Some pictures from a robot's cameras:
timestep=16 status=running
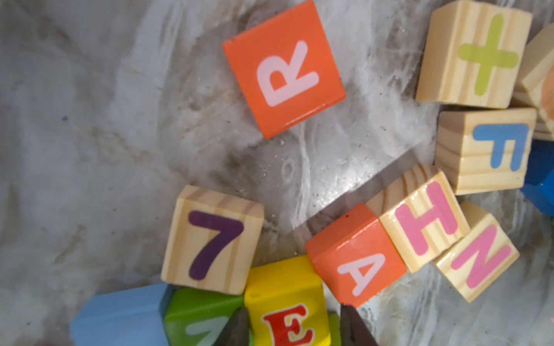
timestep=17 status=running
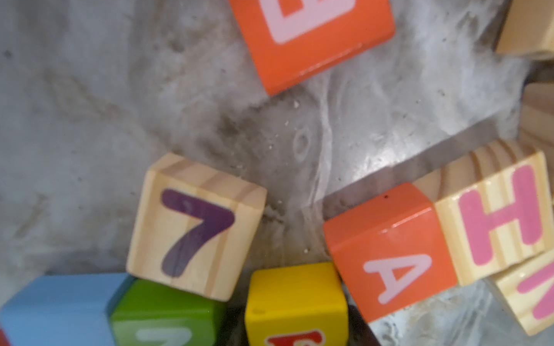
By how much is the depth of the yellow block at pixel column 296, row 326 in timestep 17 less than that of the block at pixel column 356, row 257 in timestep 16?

2.4 cm

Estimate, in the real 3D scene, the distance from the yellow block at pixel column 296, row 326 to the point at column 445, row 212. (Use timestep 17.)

5.0 cm

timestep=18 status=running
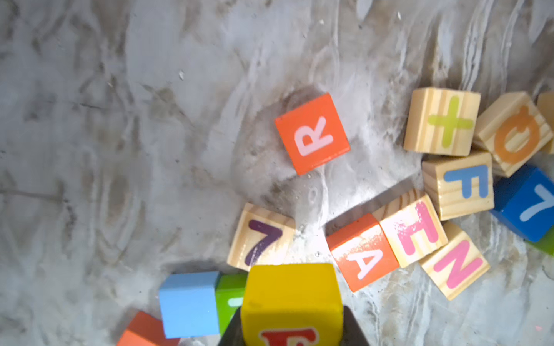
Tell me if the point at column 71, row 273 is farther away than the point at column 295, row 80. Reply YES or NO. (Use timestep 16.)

YES

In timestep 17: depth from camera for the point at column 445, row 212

6.5 cm

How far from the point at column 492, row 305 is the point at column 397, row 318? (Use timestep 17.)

3.8 cm

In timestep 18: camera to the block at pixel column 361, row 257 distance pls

13.7 cm

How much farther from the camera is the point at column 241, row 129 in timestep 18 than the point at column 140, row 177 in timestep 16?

4.4 cm

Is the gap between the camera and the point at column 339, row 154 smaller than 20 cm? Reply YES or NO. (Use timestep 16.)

YES

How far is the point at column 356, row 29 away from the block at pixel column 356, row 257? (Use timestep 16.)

7.9 cm

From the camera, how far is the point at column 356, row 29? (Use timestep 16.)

9.1 cm

